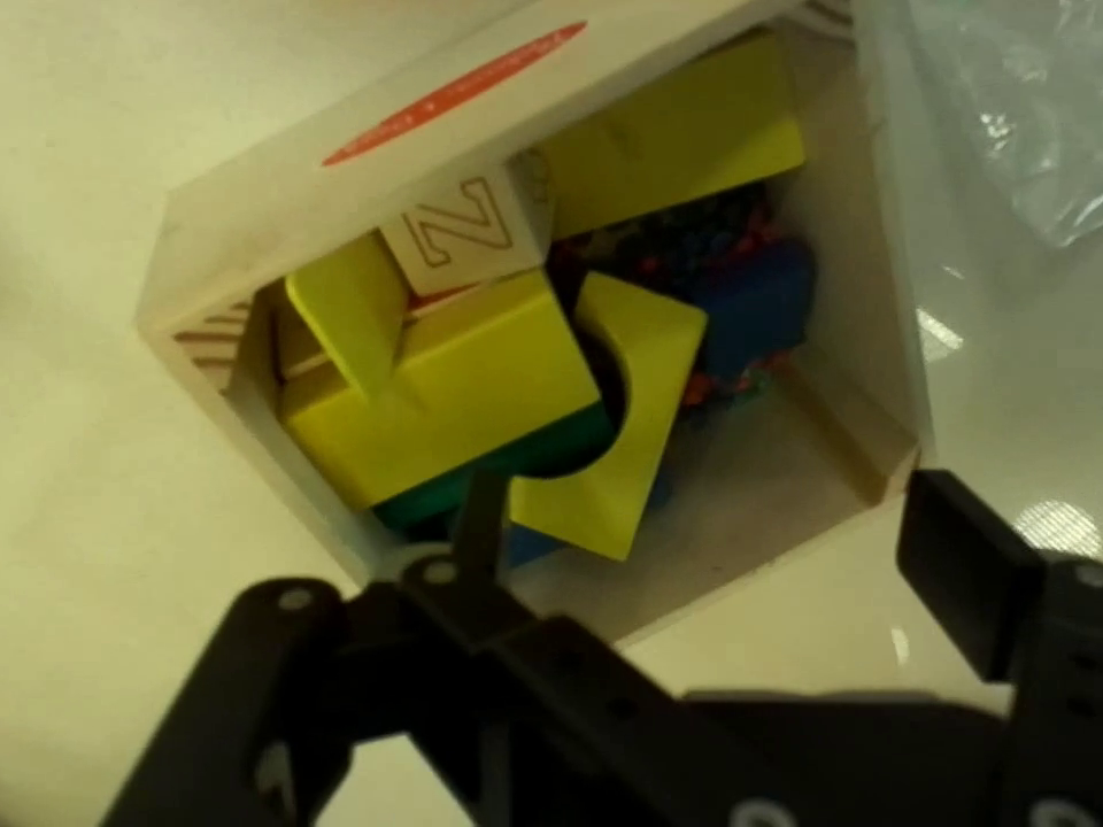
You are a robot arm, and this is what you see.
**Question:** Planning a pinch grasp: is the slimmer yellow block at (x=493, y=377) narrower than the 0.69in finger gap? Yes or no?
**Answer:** No.

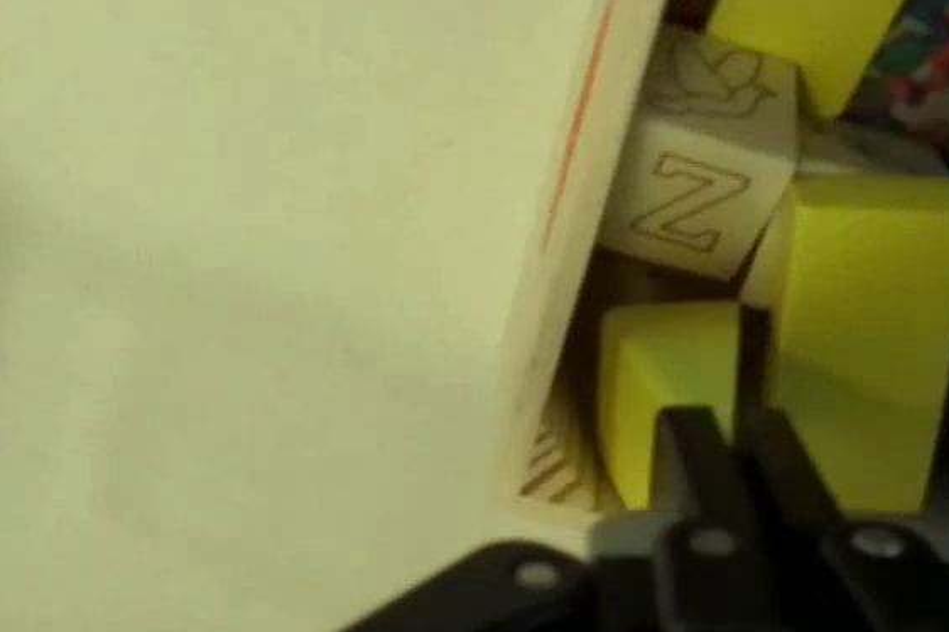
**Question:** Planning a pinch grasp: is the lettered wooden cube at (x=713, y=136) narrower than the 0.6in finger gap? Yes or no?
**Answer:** No.

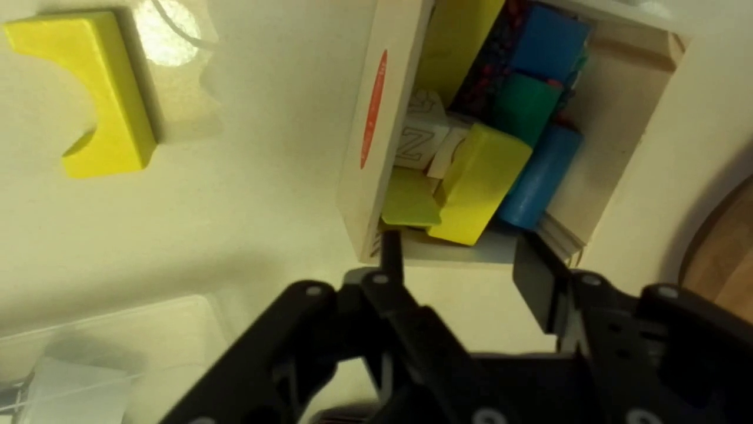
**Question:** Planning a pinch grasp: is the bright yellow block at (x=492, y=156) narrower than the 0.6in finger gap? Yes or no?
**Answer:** No.

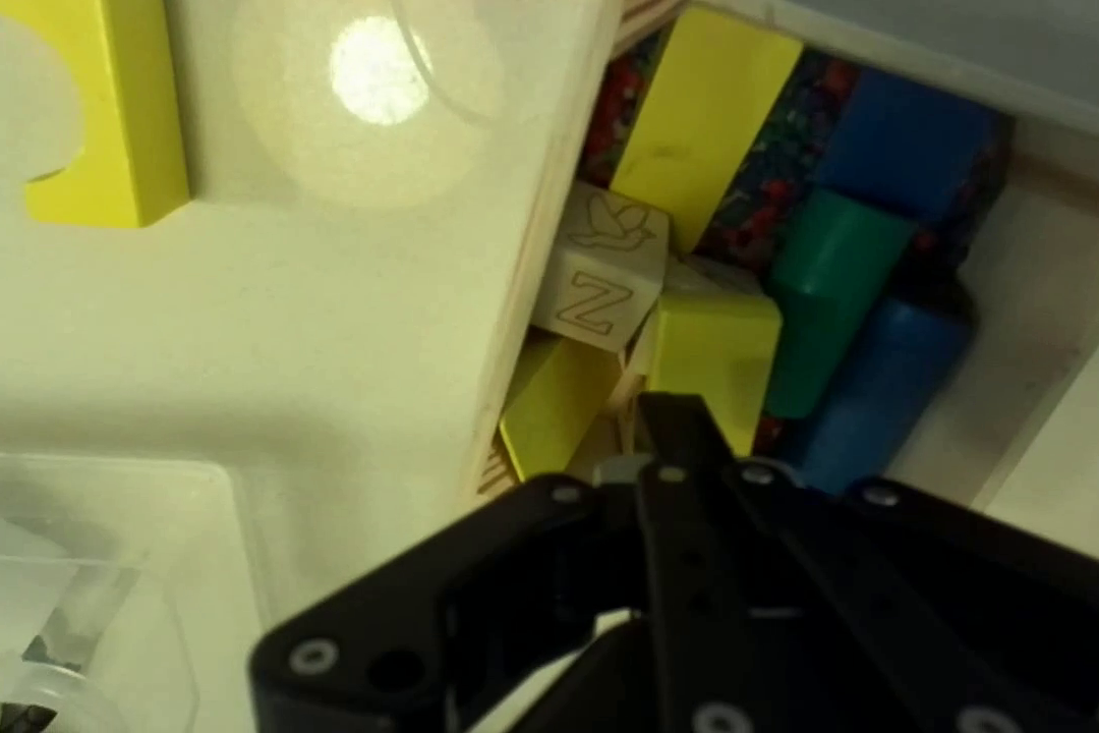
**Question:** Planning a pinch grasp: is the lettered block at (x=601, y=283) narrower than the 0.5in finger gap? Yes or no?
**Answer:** No.

